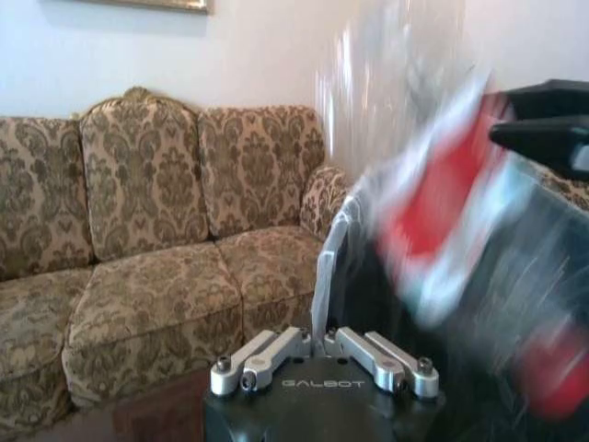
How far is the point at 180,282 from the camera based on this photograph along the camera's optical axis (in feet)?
3.742

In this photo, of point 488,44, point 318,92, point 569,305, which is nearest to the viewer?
point 569,305

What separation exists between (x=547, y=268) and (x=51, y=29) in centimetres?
197.7

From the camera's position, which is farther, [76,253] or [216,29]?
[216,29]

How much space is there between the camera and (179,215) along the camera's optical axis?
1.514 metres

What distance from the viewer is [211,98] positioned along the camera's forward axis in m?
1.803

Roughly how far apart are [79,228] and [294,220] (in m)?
1.053

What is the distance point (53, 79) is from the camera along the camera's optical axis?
4.860ft

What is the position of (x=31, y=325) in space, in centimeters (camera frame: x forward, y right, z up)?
(96.1, -84.9, -24.6)

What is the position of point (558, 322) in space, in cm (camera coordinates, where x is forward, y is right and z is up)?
(24.1, 21.4, -6.1)

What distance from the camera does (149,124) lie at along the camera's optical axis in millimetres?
1456

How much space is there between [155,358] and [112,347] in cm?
12.8

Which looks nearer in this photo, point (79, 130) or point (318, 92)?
point (79, 130)

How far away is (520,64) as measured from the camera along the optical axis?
2.253 meters

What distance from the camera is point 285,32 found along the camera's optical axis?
6.321 ft

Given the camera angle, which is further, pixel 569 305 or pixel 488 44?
pixel 488 44

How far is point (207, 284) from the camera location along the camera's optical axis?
1130 millimetres

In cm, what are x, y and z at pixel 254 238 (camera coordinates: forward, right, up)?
(153.2, -21.3, -5.8)

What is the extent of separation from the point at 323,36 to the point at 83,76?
1.428 metres

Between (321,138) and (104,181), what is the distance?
1.146 metres

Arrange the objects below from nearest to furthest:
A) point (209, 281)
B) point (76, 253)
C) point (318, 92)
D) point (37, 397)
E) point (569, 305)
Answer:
1. point (569, 305)
2. point (37, 397)
3. point (209, 281)
4. point (76, 253)
5. point (318, 92)

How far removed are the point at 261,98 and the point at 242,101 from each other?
0.423ft

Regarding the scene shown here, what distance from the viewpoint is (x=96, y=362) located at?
2.965 ft
